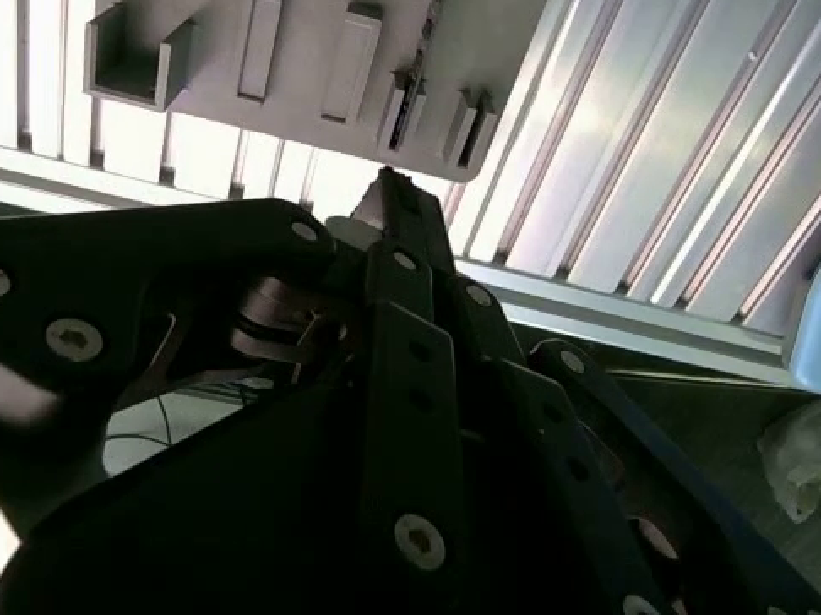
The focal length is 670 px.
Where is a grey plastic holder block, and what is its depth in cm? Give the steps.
Position in the image: (357, 46)
Endpoints: (336, 121), (367, 5)
Span in pixels = √((367 - 336)² + (121 - 5)²) = 120 px
Physical span ≈ 5.7 cm
Distance from the camera = focal length × physical span / span in pixels = 670 × 5.7 / 120 = 31.8 cm
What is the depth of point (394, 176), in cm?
17.0
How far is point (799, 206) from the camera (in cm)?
37.0
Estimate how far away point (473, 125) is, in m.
0.334
